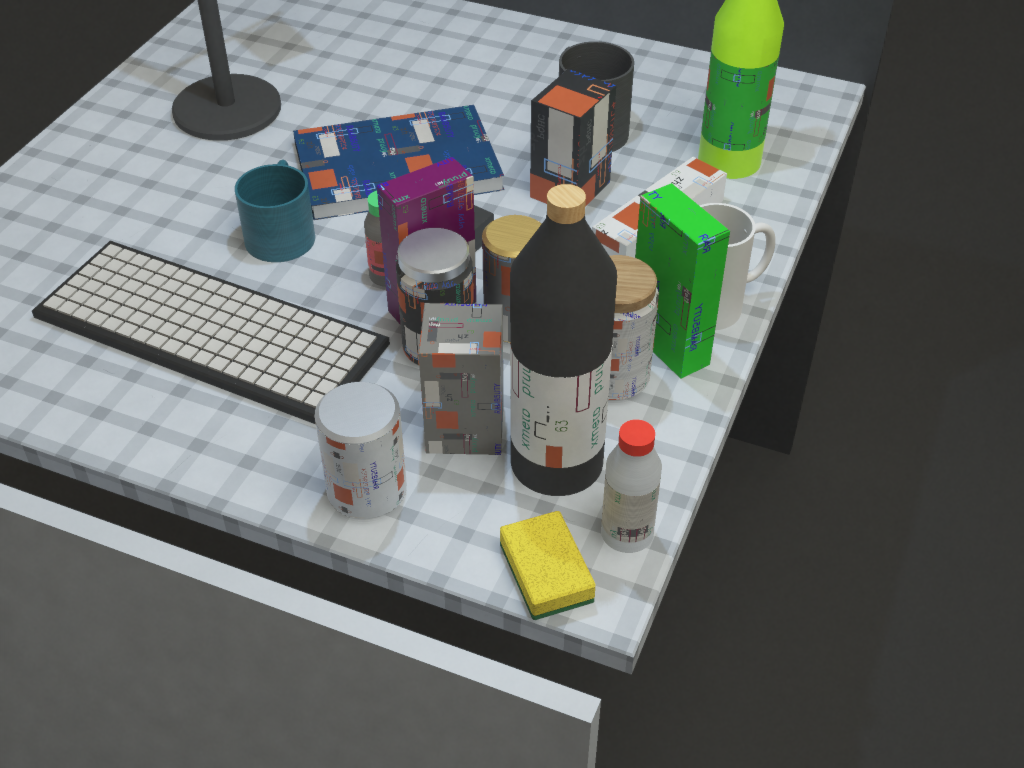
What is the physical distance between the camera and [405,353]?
131.5 centimetres

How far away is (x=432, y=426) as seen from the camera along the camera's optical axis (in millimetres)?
1202

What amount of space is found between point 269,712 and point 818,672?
3.465 feet

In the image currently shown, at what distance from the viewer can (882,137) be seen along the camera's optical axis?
2845 mm

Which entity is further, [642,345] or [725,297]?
[725,297]

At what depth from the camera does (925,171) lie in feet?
9.042

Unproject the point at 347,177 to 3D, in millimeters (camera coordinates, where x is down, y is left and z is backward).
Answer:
(-241, 192, -1505)

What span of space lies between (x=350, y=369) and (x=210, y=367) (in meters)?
0.140

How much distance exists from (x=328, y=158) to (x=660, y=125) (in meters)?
0.416

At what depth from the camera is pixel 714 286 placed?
1232 millimetres

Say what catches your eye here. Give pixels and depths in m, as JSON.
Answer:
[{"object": "keyboard", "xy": [211, 329], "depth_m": 1.328}, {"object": "box", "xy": [682, 275], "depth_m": 1.220}]

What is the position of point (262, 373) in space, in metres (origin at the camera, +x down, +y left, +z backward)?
(-0.010, 0.249, -1.287)

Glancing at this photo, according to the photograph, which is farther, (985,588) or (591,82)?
(985,588)

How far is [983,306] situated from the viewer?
2.453m

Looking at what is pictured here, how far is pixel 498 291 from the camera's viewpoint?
1288 mm

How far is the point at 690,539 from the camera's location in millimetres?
2063

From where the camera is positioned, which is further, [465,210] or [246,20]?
[246,20]

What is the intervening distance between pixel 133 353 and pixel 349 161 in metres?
0.367
